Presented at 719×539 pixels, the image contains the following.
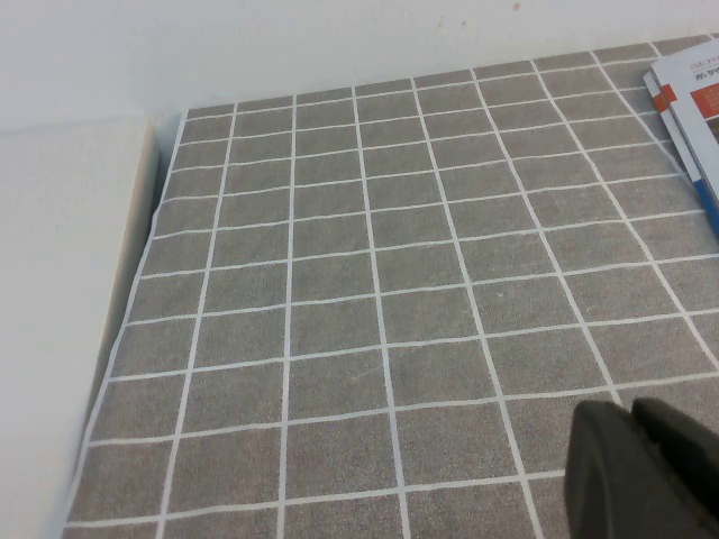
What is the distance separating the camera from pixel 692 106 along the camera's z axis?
0.481 meters

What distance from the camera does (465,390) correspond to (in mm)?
322

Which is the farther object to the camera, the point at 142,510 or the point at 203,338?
the point at 203,338

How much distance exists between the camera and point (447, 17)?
55.3 centimetres

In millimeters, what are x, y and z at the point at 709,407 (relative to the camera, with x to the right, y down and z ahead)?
(156, 57, 301)

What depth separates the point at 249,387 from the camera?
1.106 feet

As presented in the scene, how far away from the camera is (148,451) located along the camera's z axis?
31.5 cm

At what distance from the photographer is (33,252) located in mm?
445

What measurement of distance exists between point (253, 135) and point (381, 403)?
0.290 meters

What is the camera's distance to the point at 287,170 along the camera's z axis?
0.490 metres

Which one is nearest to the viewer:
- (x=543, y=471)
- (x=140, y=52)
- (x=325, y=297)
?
(x=543, y=471)

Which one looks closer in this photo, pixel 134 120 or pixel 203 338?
pixel 203 338

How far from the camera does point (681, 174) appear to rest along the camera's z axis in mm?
435

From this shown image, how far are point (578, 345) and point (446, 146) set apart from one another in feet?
0.675

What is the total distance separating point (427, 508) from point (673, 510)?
212 mm

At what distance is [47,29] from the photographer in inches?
20.63

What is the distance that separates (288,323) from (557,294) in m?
0.146

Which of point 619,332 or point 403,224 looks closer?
point 619,332

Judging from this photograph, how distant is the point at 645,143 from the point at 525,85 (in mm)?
120

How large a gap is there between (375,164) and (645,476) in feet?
1.353

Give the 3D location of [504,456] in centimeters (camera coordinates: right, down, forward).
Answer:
(6.4, 7.7, 29.3)

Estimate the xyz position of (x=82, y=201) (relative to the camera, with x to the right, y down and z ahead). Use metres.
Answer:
(-0.194, -0.055, 0.485)

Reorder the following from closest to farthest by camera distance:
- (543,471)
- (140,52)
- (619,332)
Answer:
(543,471)
(619,332)
(140,52)
